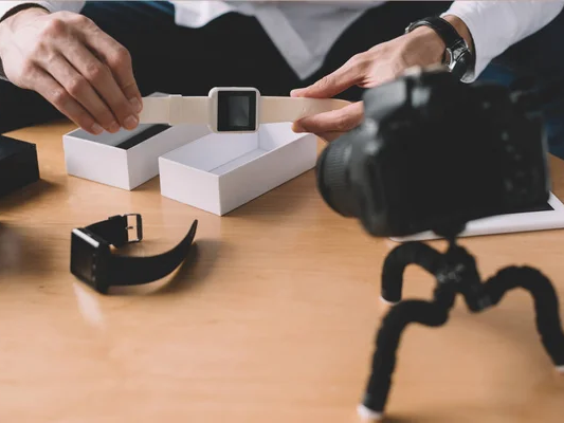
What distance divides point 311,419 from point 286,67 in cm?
79

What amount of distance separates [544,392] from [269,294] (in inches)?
10.2

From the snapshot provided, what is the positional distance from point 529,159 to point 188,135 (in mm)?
560

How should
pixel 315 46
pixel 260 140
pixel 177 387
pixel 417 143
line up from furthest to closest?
pixel 315 46 > pixel 260 140 > pixel 177 387 > pixel 417 143

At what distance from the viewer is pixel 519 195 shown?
0.50 m

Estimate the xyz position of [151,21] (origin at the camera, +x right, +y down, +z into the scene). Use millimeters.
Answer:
(-213, -310, 1212)

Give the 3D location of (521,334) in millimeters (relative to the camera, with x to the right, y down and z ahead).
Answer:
(211, 109, 654)

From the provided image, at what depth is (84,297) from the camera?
2.31ft

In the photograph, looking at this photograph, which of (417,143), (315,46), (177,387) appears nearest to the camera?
(417,143)

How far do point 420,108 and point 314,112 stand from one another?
40cm

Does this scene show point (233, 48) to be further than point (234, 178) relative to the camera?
Yes

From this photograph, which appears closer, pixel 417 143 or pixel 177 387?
pixel 417 143

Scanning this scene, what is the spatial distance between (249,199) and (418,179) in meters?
0.42

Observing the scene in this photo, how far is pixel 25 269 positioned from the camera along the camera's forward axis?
75cm

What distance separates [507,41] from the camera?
107 centimetres

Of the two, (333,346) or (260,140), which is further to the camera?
(260,140)

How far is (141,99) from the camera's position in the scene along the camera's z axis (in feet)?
2.71

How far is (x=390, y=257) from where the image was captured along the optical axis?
0.64m

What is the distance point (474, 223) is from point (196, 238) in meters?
0.30

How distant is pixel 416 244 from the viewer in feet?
1.99

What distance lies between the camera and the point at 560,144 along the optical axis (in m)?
1.25

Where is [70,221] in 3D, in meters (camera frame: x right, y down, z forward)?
(-0.24, 0.01, 0.84)

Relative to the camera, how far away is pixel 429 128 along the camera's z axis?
0.47m
